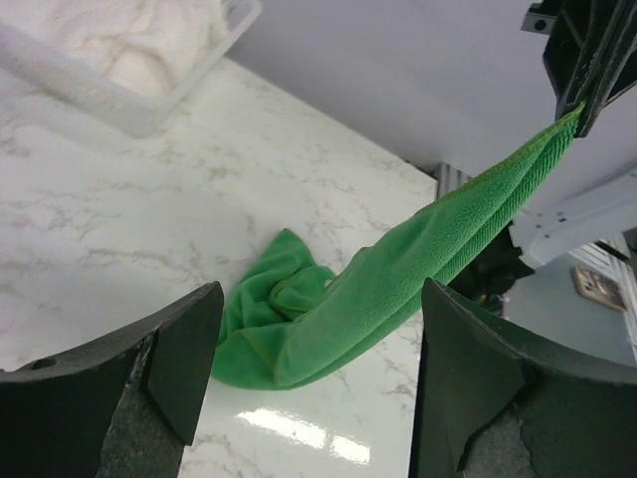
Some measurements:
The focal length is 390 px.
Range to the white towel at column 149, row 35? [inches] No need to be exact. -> 21in.
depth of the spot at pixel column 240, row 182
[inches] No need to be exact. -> 23in.
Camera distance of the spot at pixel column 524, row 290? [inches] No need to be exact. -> 29in.
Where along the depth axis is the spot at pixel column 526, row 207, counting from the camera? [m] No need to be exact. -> 0.89m.
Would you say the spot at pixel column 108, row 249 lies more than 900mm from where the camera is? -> No.
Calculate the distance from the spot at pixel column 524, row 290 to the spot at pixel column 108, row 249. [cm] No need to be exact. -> 70cm.
